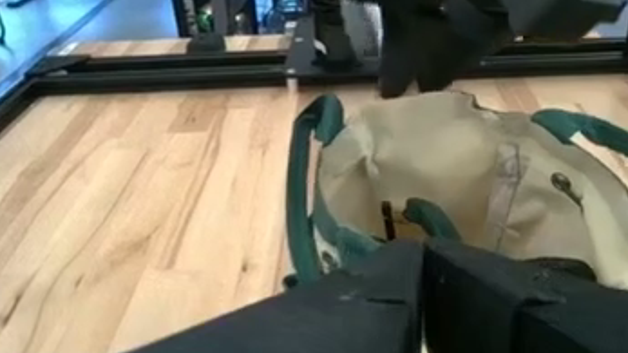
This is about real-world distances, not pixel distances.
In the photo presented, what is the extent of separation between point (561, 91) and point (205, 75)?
1.358 ft

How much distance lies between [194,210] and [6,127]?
0.29m

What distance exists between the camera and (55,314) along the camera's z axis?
0.41m

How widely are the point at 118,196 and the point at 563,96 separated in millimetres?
466

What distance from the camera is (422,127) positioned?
12.39 inches

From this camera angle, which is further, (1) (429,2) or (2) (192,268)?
(2) (192,268)

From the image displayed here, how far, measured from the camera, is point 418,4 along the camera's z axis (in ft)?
1.03

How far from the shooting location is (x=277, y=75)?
70.1 centimetres

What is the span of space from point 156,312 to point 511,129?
0.844ft

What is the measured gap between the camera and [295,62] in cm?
69.7

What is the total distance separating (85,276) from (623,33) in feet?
2.23

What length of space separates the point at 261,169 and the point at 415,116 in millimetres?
250

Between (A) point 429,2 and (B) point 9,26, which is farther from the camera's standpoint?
(B) point 9,26

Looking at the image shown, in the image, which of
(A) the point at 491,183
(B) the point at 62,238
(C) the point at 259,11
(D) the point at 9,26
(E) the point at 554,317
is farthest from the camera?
(D) the point at 9,26

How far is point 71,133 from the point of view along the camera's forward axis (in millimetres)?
640

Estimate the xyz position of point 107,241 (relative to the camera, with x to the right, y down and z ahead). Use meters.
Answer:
(-0.159, 0.050, 0.472)

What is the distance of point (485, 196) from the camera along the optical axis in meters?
0.30

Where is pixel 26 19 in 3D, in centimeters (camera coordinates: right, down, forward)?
(-181.4, -100.3, 386.3)

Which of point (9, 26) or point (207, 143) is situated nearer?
point (207, 143)

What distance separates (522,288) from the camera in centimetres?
6.7

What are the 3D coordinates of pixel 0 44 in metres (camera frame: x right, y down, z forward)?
(-1.814, -0.773, 3.565)

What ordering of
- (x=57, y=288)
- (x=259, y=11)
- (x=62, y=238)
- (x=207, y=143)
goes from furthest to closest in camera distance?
(x=259, y=11) > (x=207, y=143) > (x=62, y=238) > (x=57, y=288)

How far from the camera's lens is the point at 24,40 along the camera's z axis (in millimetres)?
3571
